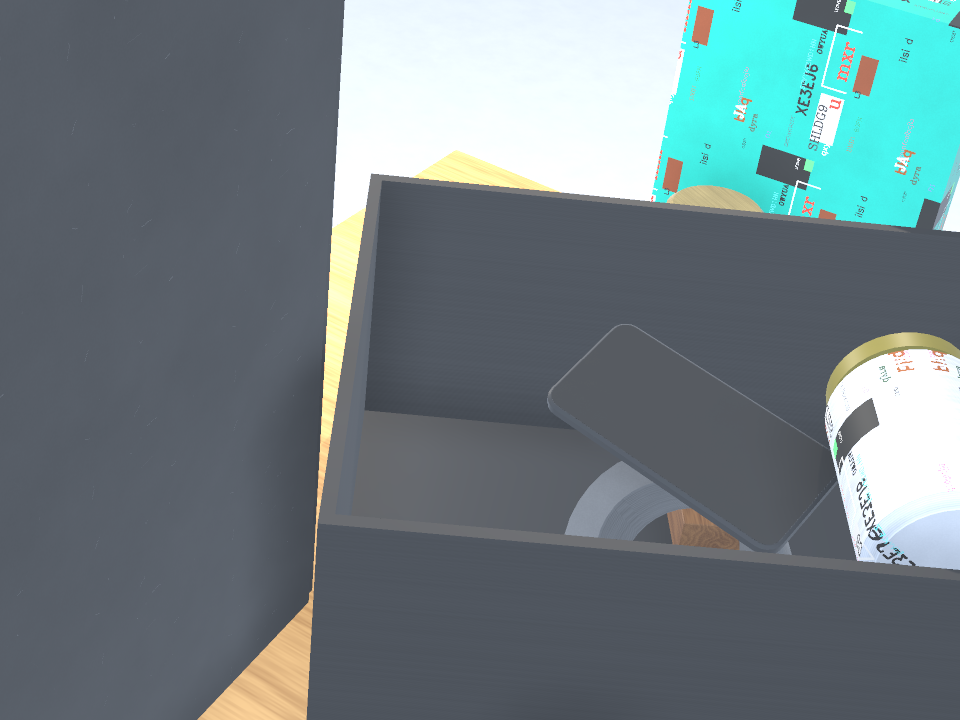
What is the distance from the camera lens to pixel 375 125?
3.297 meters

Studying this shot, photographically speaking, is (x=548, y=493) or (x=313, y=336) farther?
(x=548, y=493)

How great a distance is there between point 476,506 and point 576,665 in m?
0.235

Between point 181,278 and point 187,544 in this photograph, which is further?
point 187,544

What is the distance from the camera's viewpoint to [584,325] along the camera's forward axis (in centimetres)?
93.8

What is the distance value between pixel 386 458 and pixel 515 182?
1.226 feet

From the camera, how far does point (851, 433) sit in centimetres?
73.5

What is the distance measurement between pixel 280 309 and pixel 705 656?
24.4 cm

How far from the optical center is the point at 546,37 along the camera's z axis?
3758 mm

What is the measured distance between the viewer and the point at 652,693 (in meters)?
0.700

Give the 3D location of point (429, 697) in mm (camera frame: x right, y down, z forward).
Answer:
(-23, 154, 704)

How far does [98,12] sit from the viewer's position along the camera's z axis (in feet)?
1.649

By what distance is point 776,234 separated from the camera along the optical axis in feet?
2.946

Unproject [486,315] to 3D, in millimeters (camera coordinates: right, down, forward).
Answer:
(4, -27, 935)

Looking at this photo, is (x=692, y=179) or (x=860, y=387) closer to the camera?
(x=860, y=387)

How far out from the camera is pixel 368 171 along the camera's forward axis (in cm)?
313.3

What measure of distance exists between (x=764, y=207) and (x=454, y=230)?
244 millimetres
